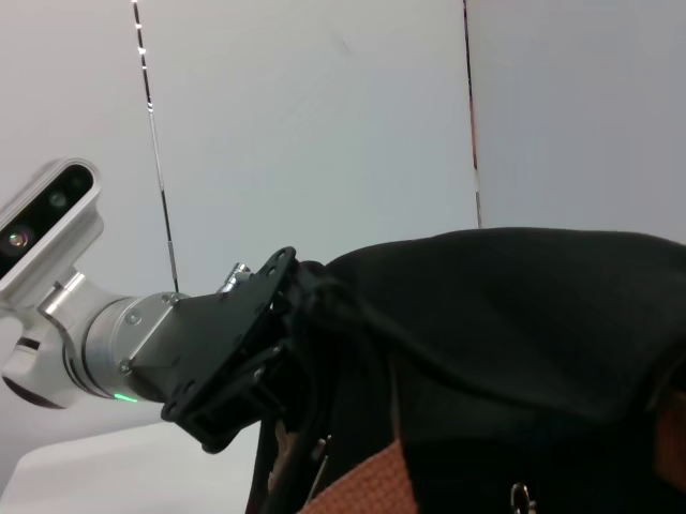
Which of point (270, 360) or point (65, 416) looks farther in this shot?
point (65, 416)

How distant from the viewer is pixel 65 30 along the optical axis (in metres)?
0.704

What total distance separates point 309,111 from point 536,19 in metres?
0.283

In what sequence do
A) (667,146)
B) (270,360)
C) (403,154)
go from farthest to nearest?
(403,154)
(667,146)
(270,360)

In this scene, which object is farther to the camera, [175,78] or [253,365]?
[175,78]

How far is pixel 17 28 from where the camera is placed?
690 millimetres

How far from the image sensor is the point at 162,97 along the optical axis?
0.745 meters

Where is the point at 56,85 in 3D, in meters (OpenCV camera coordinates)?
(-0.318, -0.188, 0.709)

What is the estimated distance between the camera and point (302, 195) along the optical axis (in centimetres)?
81.2

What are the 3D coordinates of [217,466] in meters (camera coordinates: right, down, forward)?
(-0.149, 0.234, 0.734)

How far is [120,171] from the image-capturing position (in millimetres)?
743

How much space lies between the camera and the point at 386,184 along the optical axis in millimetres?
845

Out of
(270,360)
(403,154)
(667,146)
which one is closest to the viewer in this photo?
(270,360)

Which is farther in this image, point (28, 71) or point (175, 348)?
point (28, 71)

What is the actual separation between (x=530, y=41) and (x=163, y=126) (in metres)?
0.436

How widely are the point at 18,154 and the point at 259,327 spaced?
58.3 centimetres

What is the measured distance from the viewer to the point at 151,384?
0.968 ft

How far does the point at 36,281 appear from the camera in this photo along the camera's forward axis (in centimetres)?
31.0

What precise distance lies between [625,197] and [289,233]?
1.275 feet

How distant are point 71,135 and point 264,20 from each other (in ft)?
0.836

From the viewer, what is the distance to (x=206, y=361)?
0.249m

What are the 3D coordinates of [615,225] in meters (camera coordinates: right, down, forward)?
(0.291, -0.036, 0.716)

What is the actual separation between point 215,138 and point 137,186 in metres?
0.106
